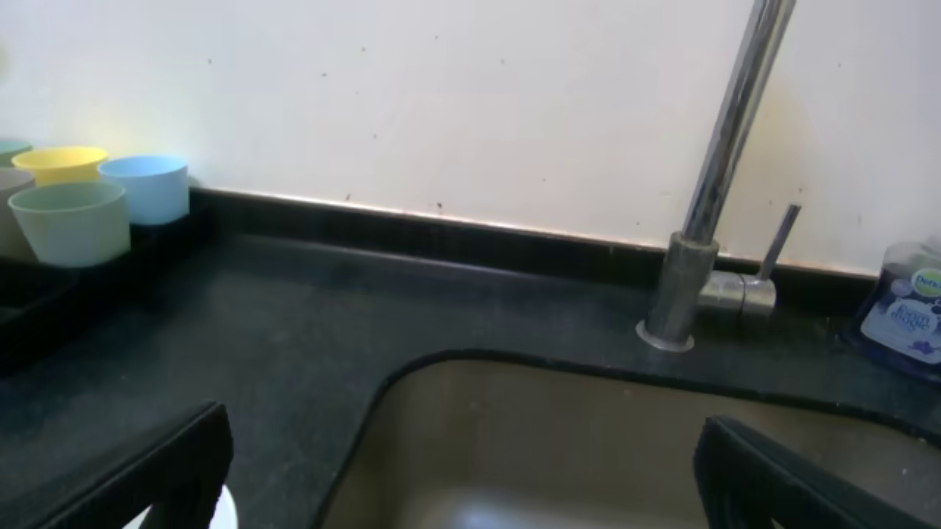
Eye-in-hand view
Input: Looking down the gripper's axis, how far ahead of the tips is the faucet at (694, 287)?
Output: approx. 258 mm
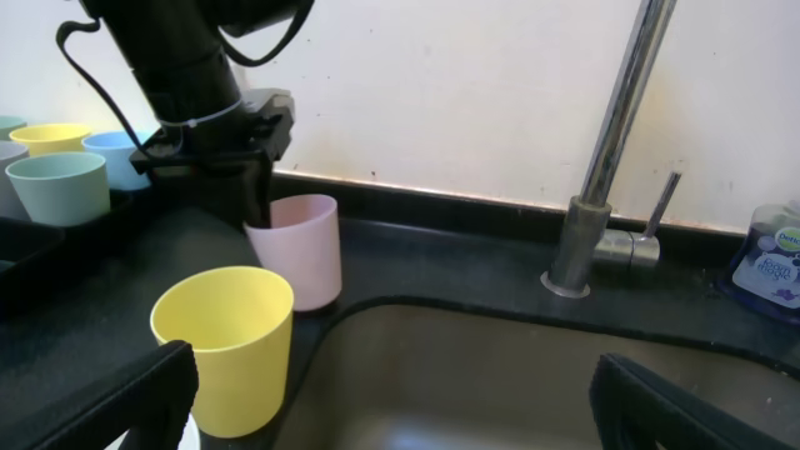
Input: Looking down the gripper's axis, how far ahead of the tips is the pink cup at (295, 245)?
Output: approx. 182 mm
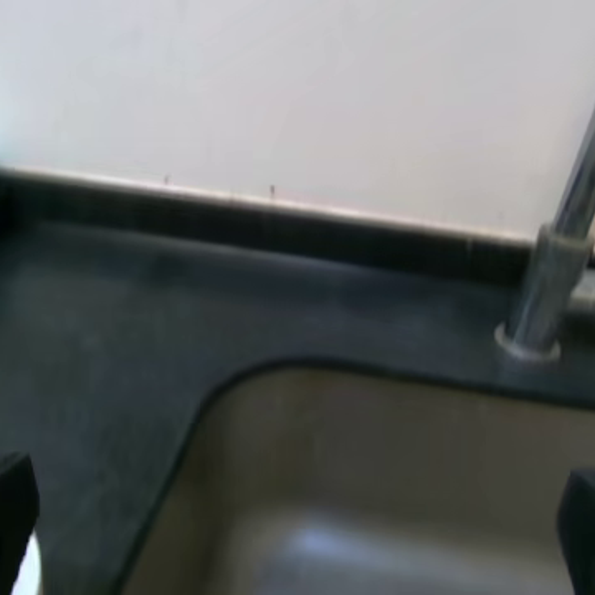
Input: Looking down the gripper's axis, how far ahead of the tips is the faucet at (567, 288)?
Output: approx. 264 mm
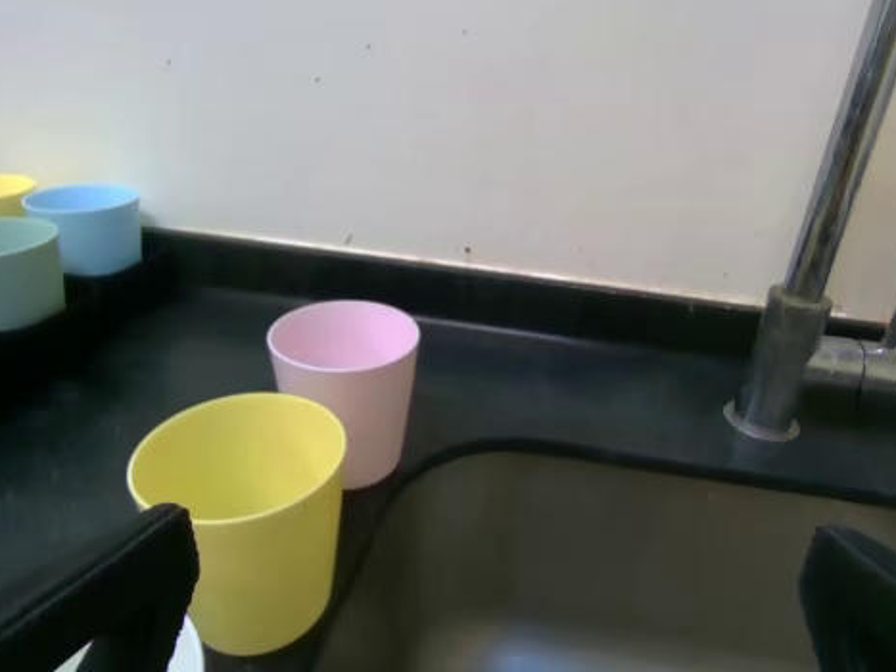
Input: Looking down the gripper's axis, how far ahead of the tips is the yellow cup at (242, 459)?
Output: approx. 137 mm
